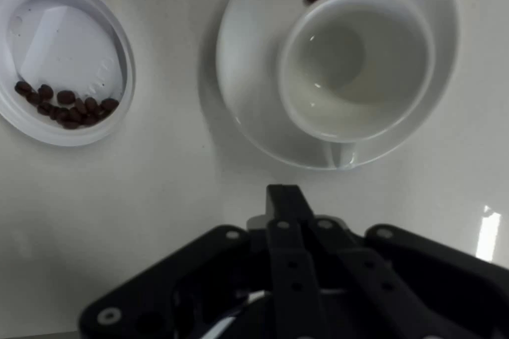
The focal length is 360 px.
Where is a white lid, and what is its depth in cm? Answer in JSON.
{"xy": [68, 45], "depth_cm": 21.2}
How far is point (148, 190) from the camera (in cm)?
24.7
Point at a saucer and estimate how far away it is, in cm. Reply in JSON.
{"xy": [247, 65], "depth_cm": 19.1}
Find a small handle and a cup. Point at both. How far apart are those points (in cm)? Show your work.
Small handle: pixel (342, 155), depth: about 20.6 cm
Cup: pixel (356, 70), depth: about 19.2 cm
Gap across the image: about 4.4 cm
Depth gap = 20.6 - 19.2 = 1.4 cm
Distance = sqrt(gap across the image^2 + depth gap^2) = sqrt(4.4^2 + 1.4^2) = 4.6 cm
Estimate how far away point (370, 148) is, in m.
0.21
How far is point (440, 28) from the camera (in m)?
0.19
